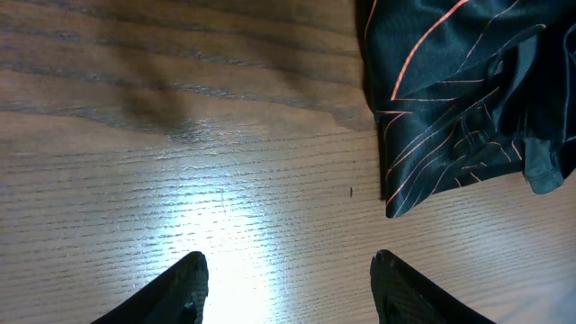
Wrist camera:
Horizontal and vertical move so the jaws point at the black fabric at (x=471, y=58)? Answer: 9.9 cm right, then 5.3 cm up.
How far forward along the gripper's pointing direction does the black fabric at (x=471, y=58) sit relative to the gripper's fingertips? Answer: Approx. 9.7 cm.
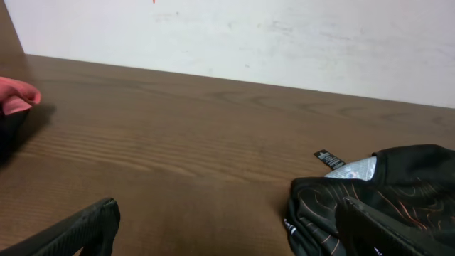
How far forward along the gripper's pointing direction does the small tag at (x=329, y=159) sit relative to the gripper's fingertips? Answer: Approx. 25.1 cm.
